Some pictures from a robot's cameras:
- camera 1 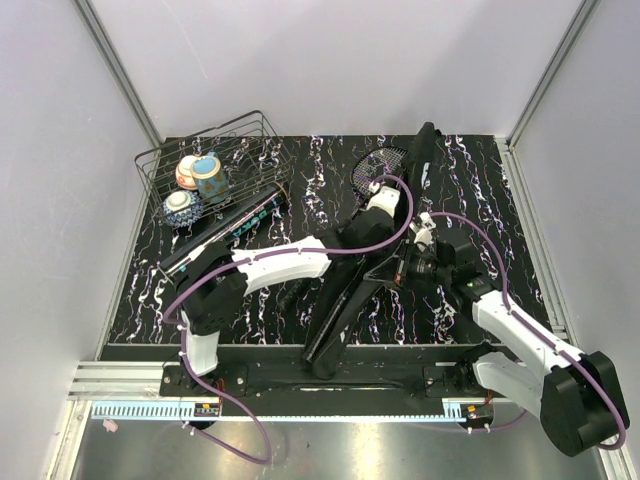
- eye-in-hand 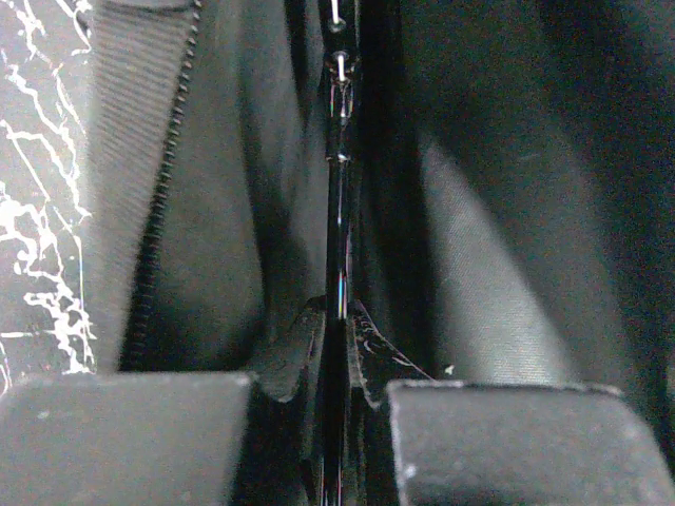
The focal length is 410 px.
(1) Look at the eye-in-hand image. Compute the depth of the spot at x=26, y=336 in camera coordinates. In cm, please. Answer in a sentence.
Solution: The spot at x=26, y=336 appears at a camera distance of 24.9 cm.
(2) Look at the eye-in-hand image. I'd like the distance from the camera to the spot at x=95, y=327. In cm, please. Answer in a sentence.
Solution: The spot at x=95, y=327 lies at roughly 25.2 cm from the camera.
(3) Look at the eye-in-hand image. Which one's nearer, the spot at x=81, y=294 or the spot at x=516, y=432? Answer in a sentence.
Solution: Between the spot at x=516, y=432 and the spot at x=81, y=294, the nearer to the camera turns out to be the spot at x=516, y=432.
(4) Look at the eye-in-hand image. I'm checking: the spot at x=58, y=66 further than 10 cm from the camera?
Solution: Yes.
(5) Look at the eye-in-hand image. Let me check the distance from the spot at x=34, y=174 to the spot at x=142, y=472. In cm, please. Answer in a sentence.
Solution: The Euclidean distance from the spot at x=34, y=174 to the spot at x=142, y=472 measures 30.3 cm.
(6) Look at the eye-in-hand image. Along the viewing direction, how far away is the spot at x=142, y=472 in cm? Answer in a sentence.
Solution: The estimated depth of the spot at x=142, y=472 from the camera is 3.1 cm.
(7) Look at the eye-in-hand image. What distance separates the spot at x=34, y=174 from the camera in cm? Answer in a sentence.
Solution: Seen from the camera, the spot at x=34, y=174 lies at a depth of 26.2 cm.
